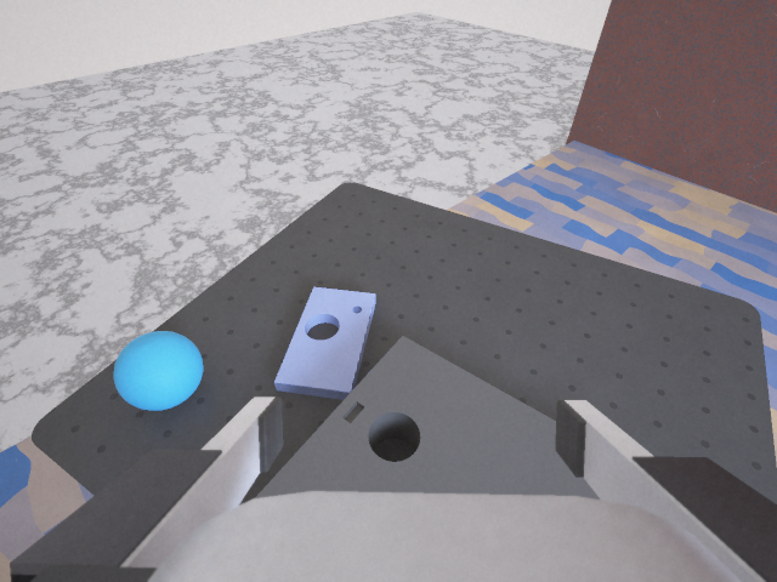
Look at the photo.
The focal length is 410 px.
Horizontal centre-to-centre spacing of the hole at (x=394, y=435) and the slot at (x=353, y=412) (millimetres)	33
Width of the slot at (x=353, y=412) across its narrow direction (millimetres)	8
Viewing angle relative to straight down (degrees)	46
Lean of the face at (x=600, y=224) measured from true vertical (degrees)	90
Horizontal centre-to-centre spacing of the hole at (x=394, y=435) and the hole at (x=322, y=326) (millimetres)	135
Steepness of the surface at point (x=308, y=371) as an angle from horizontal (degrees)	0
